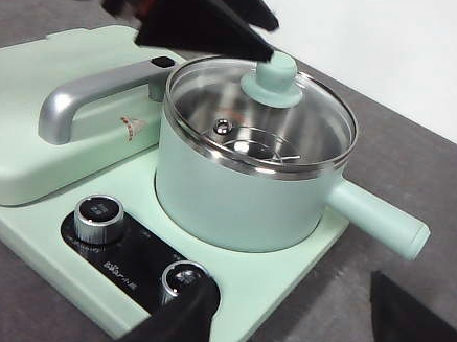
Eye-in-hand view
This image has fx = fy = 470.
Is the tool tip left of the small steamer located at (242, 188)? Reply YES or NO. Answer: NO
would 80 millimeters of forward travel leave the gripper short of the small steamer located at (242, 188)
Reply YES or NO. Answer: YES
